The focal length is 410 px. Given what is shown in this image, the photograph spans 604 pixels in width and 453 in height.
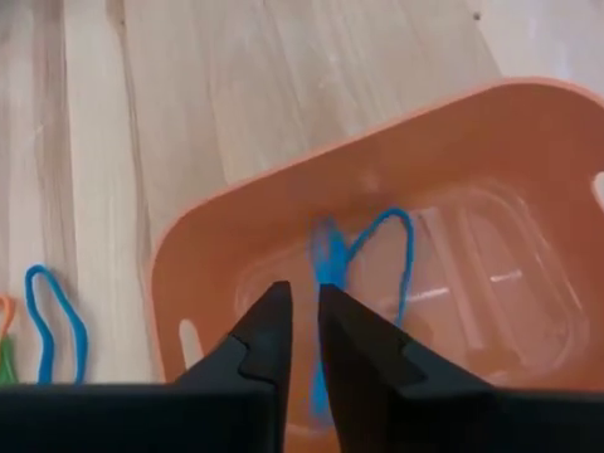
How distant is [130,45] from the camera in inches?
9.87

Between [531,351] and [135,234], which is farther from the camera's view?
[135,234]

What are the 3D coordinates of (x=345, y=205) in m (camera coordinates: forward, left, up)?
(0.176, -0.018, 0.009)

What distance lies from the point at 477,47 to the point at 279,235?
131mm

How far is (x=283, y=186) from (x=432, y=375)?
0.316ft

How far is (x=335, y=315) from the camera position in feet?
0.291

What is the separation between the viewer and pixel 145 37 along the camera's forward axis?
0.250m

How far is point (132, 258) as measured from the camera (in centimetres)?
20.9

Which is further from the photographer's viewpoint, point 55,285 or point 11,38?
point 11,38

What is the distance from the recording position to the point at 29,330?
210 mm

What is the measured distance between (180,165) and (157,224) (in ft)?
0.113

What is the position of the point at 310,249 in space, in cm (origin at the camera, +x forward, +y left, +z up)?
(18.7, -0.3, -1.1)

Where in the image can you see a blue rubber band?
(350, 272)

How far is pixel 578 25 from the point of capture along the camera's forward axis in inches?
7.64

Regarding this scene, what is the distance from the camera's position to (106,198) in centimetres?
22.3

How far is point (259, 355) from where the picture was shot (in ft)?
0.215

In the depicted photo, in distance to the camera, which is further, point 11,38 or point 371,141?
point 11,38

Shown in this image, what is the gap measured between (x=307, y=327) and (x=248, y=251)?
0.042 metres
